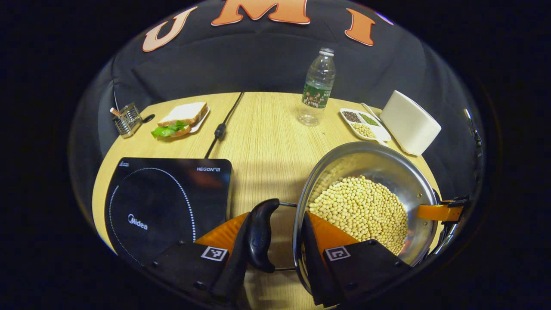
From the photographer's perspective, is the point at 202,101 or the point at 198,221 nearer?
the point at 198,221

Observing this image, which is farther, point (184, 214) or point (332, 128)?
point (332, 128)

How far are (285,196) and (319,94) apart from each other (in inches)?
9.60

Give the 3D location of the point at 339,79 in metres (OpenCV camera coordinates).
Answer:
(0.259, -0.356, 0.422)

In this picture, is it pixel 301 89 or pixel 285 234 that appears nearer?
pixel 285 234

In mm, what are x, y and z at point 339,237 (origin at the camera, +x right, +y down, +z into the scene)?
(50, 72, 80)

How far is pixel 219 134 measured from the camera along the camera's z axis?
0.239 m

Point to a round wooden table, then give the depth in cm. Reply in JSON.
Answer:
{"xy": [267, 141], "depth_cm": 26.3}

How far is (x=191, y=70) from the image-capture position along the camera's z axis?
1.139 feet

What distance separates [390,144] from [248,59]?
567 millimetres

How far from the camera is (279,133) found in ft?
0.935

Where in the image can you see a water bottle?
[317, 86]

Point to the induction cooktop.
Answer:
[159,202]

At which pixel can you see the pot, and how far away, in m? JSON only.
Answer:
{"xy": [370, 172], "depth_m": 0.203}

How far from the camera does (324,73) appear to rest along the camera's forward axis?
21.6 centimetres

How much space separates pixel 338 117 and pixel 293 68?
263mm

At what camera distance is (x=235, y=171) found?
8.18 inches

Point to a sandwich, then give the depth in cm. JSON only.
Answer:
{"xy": [181, 118], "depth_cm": 23.5}

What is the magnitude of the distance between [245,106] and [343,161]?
0.308 m

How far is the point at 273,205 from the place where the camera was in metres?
0.136

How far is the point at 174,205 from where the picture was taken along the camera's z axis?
0.381 feet

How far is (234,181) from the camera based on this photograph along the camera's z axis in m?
0.195
